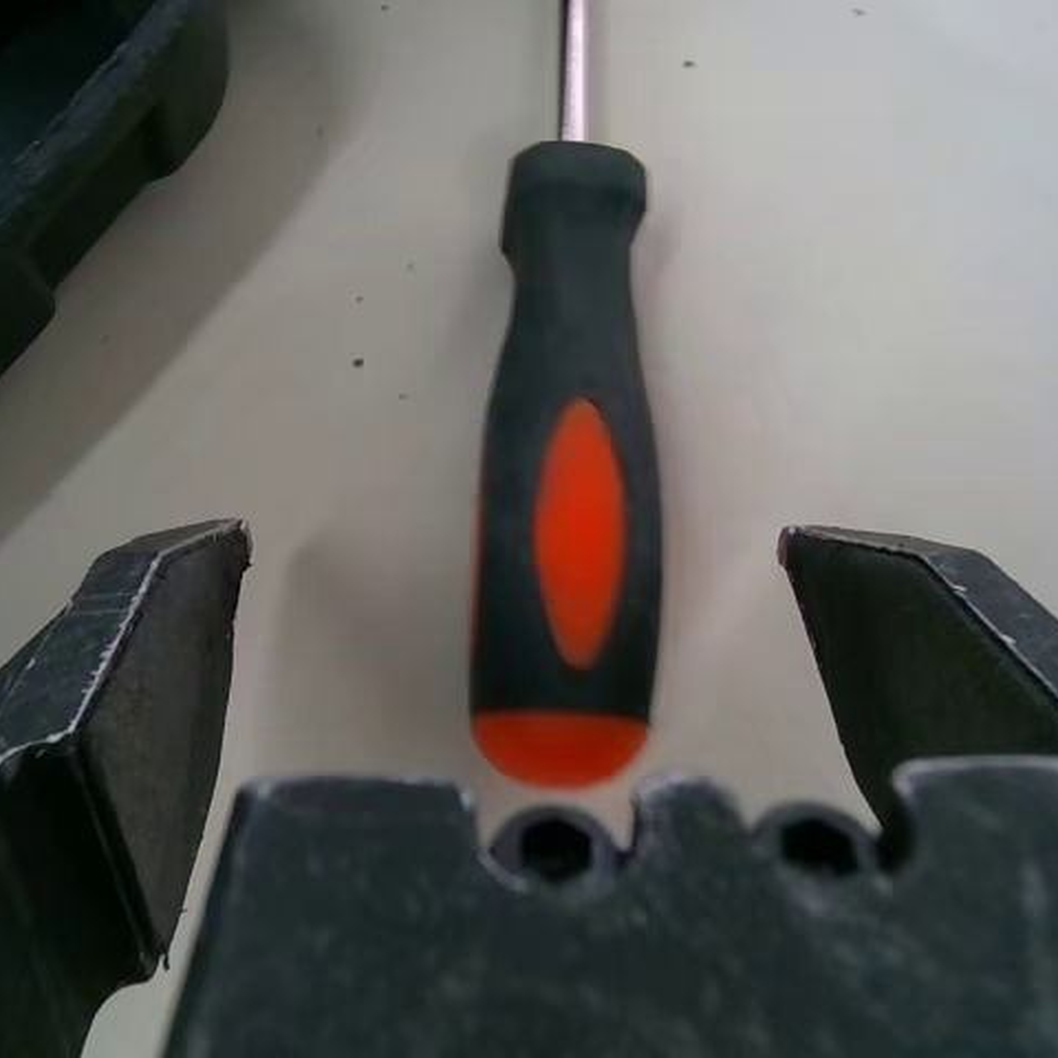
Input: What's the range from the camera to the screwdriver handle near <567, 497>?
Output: The screwdriver handle near <567, 497> lies at roughly 11.3 centimeters from the camera.
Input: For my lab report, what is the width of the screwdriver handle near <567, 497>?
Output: The screwdriver handle near <567, 497> is roughly 2.3 centimeters across.
